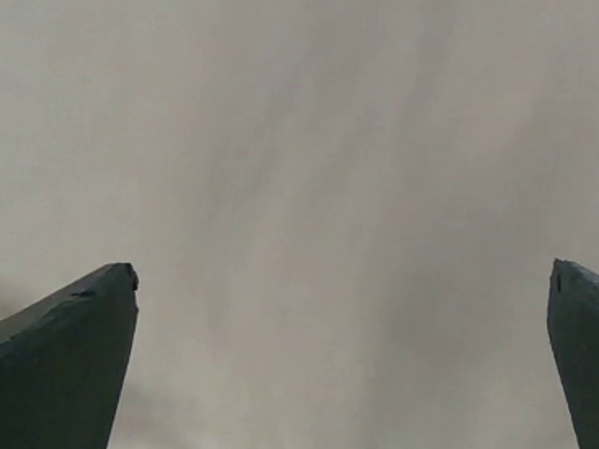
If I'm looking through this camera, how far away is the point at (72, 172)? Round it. The camera is separated from the point at (72, 172) by 28 cm.
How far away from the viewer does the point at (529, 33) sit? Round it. As far as I can tell, the point at (529, 33) is 25 cm from the camera.
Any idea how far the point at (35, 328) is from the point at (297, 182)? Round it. Measured point to point, the point at (35, 328) and the point at (297, 182) are 16 cm apart.
